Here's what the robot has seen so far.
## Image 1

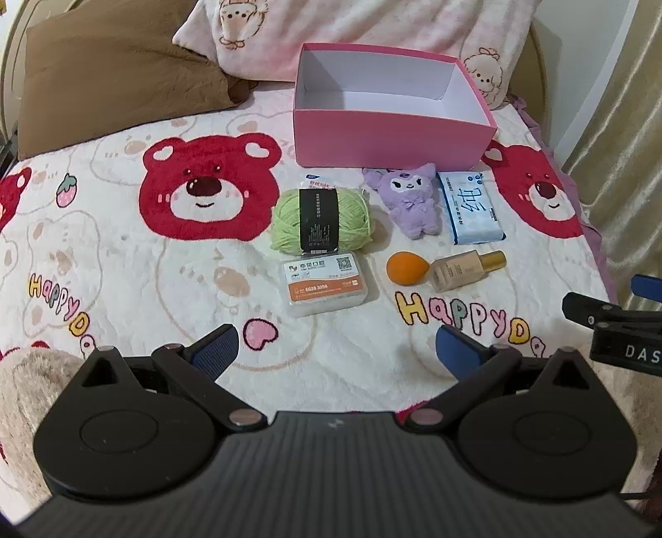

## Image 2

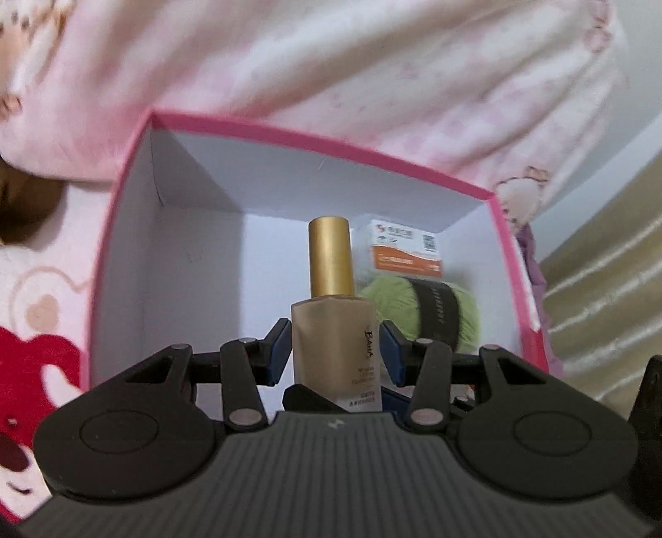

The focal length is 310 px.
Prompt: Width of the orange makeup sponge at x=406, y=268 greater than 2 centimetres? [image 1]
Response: yes

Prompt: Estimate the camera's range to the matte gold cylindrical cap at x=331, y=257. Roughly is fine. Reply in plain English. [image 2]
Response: From the lens, the matte gold cylindrical cap at x=331, y=257 is about 16 centimetres away.

